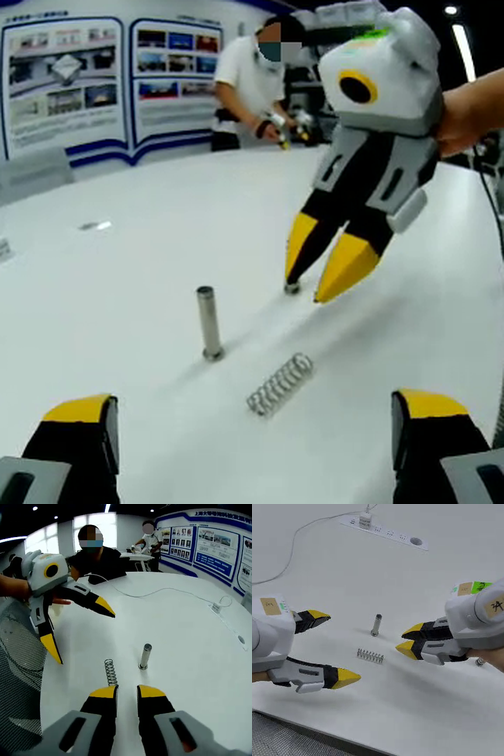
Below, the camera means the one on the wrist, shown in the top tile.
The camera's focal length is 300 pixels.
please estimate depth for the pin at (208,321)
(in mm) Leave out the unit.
193
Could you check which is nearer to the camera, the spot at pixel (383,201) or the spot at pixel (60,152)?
spot at pixel (383,201)
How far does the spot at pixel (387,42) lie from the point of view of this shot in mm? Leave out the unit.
133
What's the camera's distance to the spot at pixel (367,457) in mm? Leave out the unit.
130
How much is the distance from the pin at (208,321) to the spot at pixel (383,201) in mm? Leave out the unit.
137
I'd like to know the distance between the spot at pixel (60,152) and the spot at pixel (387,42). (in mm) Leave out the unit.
1191
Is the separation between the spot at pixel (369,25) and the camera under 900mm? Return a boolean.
false
